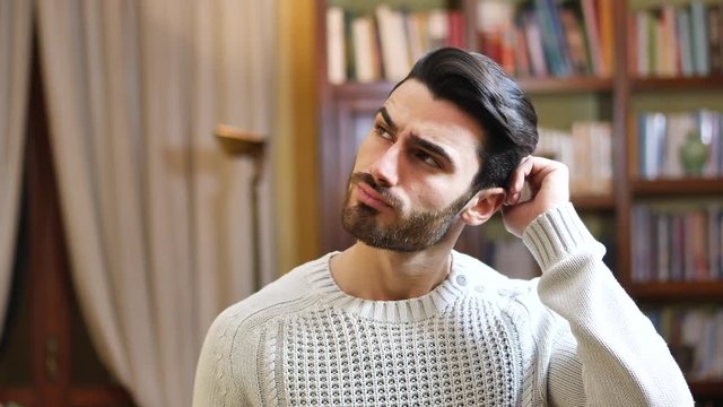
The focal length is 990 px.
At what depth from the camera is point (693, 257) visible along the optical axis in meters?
3.48

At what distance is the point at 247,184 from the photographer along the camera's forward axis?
3586 mm

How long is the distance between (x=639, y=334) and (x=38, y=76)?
2.82m

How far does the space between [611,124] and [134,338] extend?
1.85 metres

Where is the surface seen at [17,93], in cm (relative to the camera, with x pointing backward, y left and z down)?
(-354, 123, -39)

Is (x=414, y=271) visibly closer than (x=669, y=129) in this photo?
Yes

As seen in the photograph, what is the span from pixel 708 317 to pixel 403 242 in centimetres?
245

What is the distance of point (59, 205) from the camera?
3.69 m

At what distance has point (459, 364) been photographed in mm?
1488

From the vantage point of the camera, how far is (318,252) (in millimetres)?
3639

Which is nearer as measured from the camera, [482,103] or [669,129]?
[482,103]

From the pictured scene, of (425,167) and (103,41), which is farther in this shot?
(103,41)

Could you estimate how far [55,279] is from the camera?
12.2 feet

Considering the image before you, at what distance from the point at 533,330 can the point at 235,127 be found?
220cm

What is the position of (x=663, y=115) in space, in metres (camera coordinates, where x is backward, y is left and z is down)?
(-3.47, -1.06, -0.31)

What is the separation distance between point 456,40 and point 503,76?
199 cm

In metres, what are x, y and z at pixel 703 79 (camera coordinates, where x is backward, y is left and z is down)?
(-3.42, -1.18, -0.43)

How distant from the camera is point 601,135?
3.40 m

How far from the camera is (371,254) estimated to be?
1466 millimetres

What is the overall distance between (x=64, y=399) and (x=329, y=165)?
1.41 metres

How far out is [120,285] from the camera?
3.58 metres
